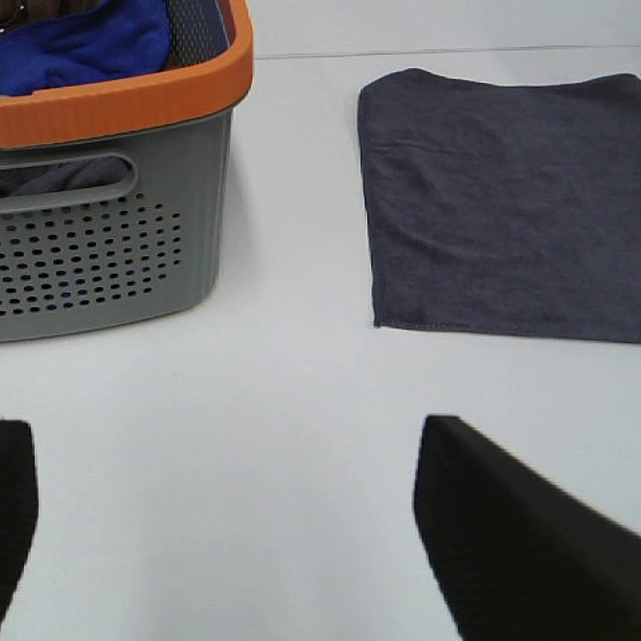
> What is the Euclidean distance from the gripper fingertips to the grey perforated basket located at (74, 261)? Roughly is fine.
~29 centimetres
